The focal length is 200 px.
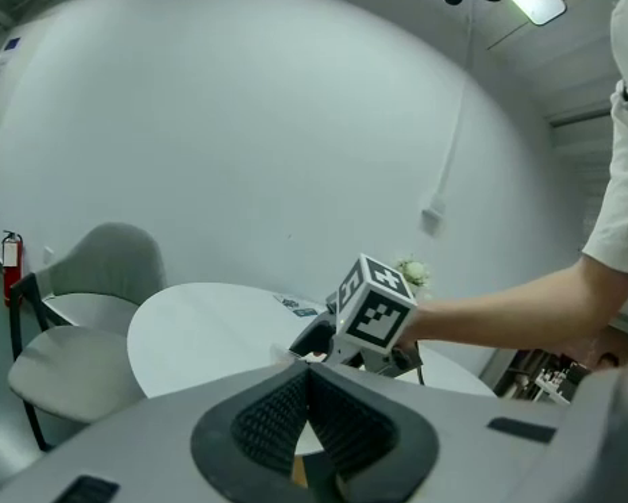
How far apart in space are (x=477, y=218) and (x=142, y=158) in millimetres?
1573

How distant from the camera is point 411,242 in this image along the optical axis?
854 mm

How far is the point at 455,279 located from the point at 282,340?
36.42 inches

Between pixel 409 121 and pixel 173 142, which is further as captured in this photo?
pixel 409 121

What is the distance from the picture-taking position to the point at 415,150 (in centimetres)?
80.1

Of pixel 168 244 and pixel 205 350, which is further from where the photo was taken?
pixel 168 244

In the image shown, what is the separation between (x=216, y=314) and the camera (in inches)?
17.57

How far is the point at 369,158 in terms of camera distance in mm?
778

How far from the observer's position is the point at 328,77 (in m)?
0.70

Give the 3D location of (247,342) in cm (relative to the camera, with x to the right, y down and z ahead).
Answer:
(-14.0, 19.4, 39.4)

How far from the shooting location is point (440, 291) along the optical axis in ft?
3.01

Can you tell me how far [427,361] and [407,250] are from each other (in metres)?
0.47

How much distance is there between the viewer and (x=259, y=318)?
52.3 centimetres

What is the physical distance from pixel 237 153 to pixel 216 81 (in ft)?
1.12

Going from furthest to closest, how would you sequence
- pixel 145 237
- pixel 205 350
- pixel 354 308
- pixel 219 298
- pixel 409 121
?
1. pixel 409 121
2. pixel 145 237
3. pixel 219 298
4. pixel 205 350
5. pixel 354 308

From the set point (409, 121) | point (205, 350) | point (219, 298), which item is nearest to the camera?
point (205, 350)

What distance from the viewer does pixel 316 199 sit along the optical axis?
770 mm

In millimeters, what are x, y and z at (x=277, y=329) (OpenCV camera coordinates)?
(-96, 206, 509)

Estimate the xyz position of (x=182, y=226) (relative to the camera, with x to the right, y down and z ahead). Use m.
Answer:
(-0.508, -0.102, 0.704)

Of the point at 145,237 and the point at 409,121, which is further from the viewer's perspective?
the point at 409,121

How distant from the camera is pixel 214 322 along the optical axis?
1.345ft

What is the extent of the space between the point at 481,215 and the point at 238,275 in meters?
1.22

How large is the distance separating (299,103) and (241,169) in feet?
1.15
